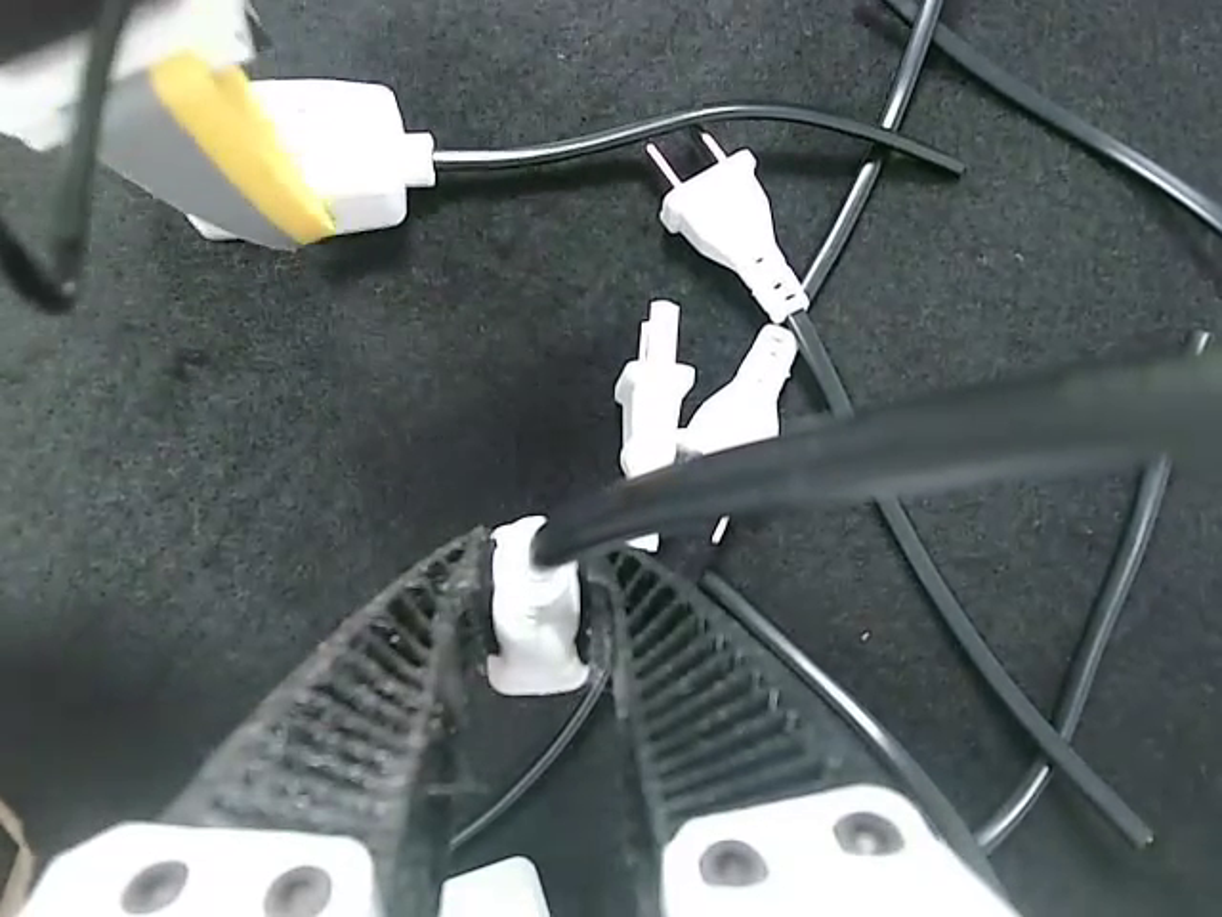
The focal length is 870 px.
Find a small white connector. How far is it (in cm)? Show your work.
Location: (537, 600)
Edge pixels: (493, 605), (579, 605)
Span in pixels = 579 - 493 = 86 px
Real span ≈ 1.2 cm
Depth = focal length * real span / span in pixels = 870 * 1.2 / 86 = 12.1 cm
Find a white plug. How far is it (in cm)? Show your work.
Location: (655, 383)
Edge pixels: (617, 381), (683, 397)
Span in pixels = sqrt((683 - 617)^2 + (397 - 381)^2) = 68 px
Real span ≈ 1.5 cm
Depth = focal length * real span / span in pixels = 870 * 1.5 / 68 = 19.2 cm
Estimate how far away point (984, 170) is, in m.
0.211
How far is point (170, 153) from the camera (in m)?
0.144
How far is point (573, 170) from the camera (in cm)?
21.2
